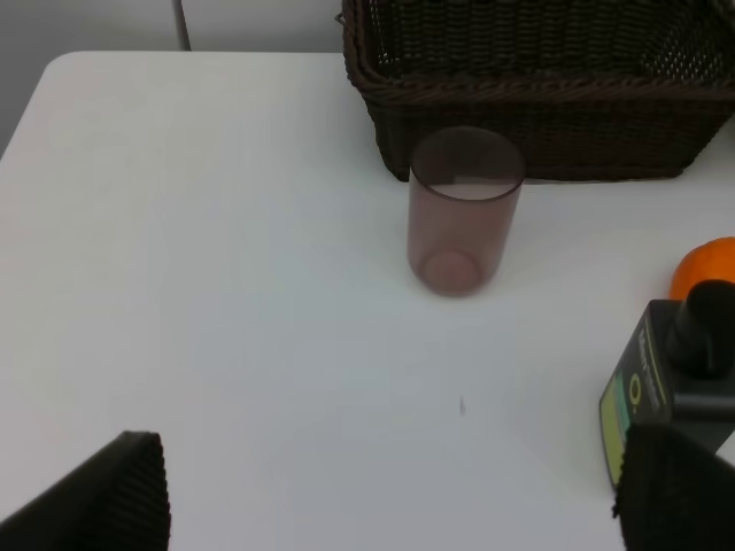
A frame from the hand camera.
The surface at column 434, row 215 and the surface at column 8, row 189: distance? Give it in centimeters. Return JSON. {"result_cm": 33.2}
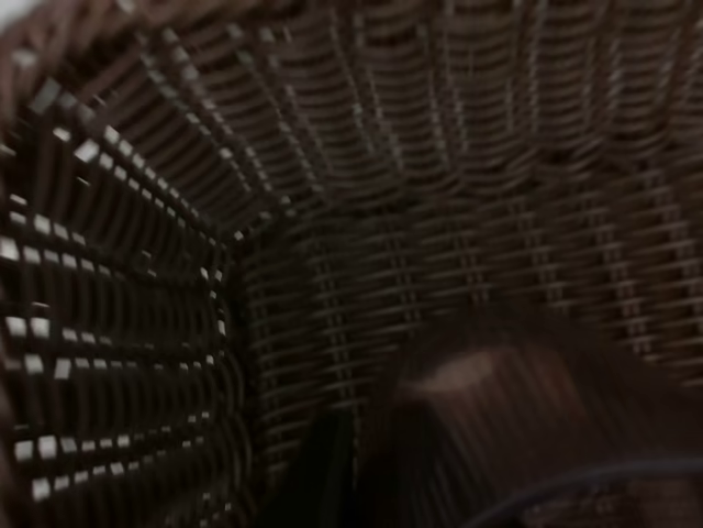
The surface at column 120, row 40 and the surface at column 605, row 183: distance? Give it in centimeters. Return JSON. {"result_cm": 14.8}
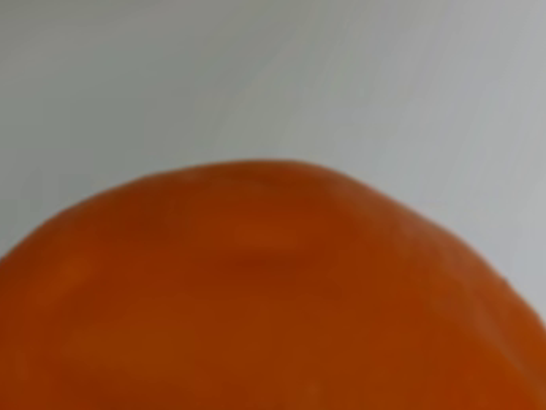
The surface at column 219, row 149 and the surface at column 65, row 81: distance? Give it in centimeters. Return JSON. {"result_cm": 3.7}
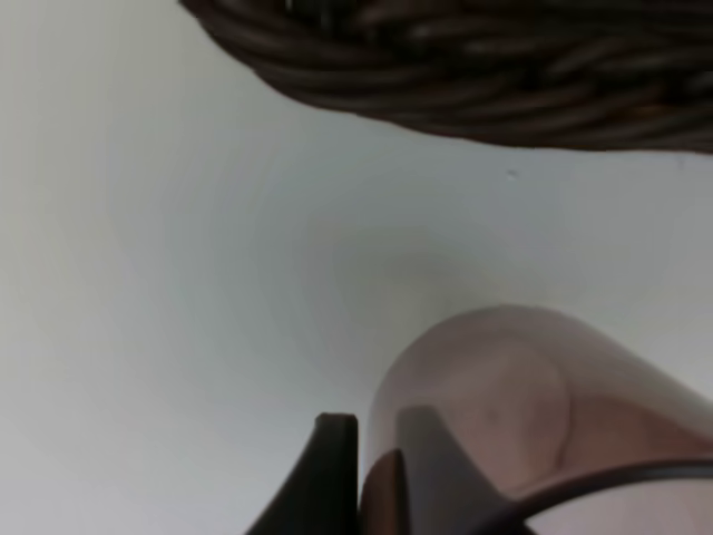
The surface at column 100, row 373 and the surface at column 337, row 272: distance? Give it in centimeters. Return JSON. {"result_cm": 6.9}
